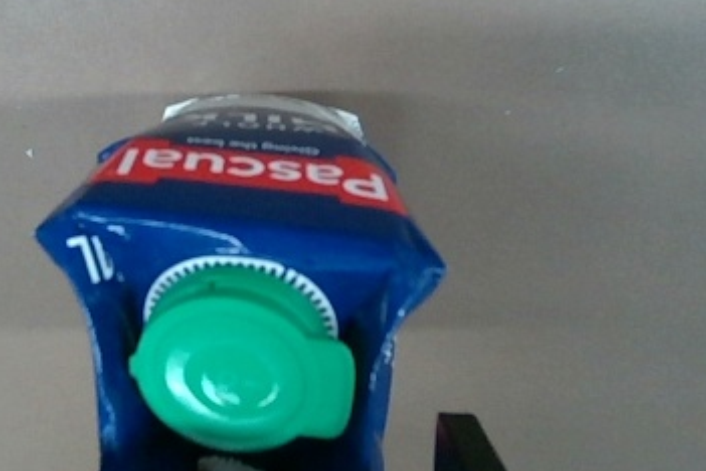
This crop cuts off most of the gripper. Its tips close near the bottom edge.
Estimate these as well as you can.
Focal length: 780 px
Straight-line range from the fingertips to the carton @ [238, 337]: 2 in.
